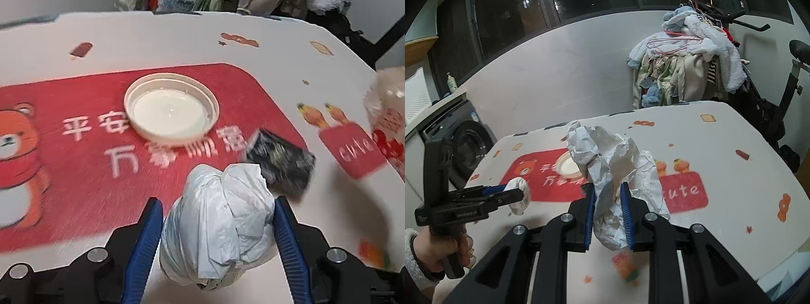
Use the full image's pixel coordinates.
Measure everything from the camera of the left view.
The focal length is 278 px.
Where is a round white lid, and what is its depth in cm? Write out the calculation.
Pixel: (172, 113)
Endpoints: (125, 92), (212, 127)
Size in the image = sqrt((212 - 125)^2 + (127 - 92)^2) = 94 px
Actual size: about 9.1 cm
Depth = focal length * actual size / size in the image = 278 * 9.1 / 94 = 26.9 cm
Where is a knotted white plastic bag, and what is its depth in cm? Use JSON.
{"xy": [219, 228], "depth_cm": 10.5}
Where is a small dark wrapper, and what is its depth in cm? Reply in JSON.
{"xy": [280, 164], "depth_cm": 24.1}
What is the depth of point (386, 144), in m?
0.192
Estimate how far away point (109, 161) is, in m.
0.216
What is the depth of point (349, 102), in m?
0.390
